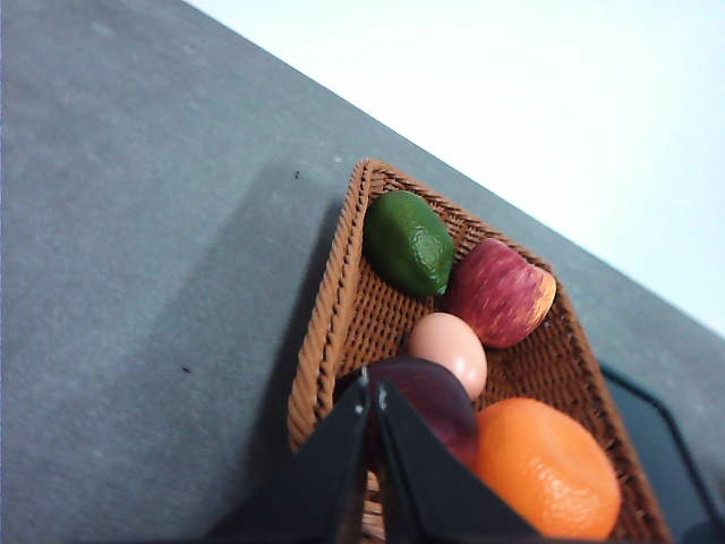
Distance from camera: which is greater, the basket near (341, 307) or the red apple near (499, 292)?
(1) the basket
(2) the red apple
2
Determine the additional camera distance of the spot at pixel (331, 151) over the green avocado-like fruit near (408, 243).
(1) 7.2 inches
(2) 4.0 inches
1
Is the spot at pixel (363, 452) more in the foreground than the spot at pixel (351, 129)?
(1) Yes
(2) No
1
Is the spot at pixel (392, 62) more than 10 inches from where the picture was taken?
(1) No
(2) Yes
2
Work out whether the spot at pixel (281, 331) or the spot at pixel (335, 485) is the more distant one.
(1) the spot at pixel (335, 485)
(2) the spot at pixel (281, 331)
2
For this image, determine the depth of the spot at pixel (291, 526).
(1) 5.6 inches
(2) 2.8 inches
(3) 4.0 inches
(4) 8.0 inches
2
